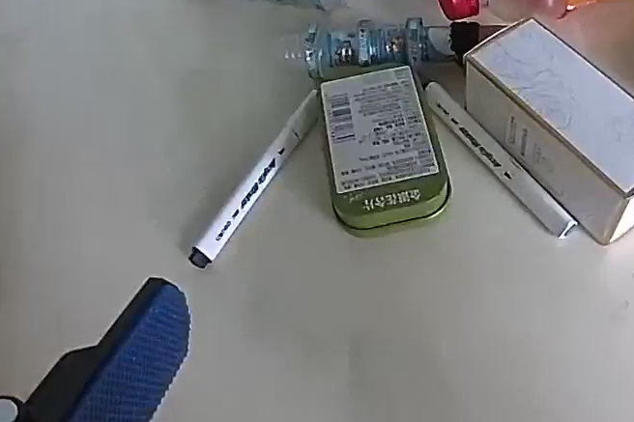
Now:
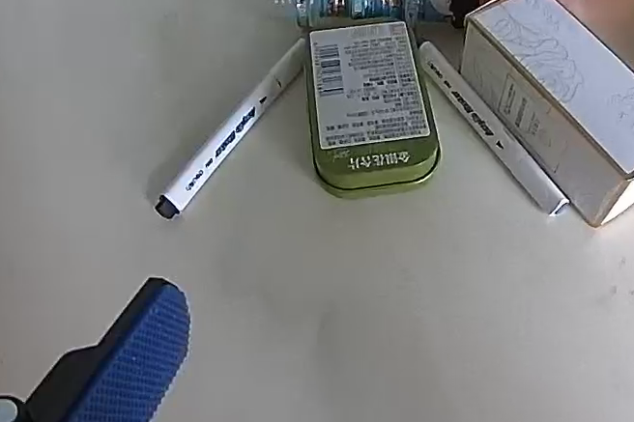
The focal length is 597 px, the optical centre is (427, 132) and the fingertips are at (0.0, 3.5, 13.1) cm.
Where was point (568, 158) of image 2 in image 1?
[571, 182]
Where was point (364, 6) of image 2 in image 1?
[370, 54]
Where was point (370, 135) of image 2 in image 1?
[382, 177]
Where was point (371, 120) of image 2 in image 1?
[383, 162]
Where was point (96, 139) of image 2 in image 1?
[129, 198]
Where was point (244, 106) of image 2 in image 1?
[264, 158]
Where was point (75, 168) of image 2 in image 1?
[111, 226]
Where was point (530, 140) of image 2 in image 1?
[535, 168]
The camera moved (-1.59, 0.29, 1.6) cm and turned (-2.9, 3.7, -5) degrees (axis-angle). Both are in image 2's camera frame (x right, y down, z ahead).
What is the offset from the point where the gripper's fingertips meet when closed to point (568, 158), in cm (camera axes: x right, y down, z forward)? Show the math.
In image 1: (571, 182)
Lens distortion: small
Corrected for the turn = (571, 182) rotated by (2.9, -3.7, 5) degrees = (527, 162)
Parallax in x = 527 - 568 = -41 px
Pixels from centre = 527 - 427 = 100 px
Depth = (focal length * move right - pixels from centre * move ahead) / parallax = (597 * (-1.59) - 100 * 1.6) / (-41) = (-949.23 - 160) / (-41) = -1109.23 / (-41) = 27.1 cm
Right of the camera: about 6.6 cm
Down from the camera: about 1.2 cm
From the fingertips = (right, down, depth) - fingertips = (6.6, 1.2, 27.1) - (0.0, 3.5, 13.1) = (6.6, -2.3, 14.0) cm
Would the fingertips close on that exact spot? no
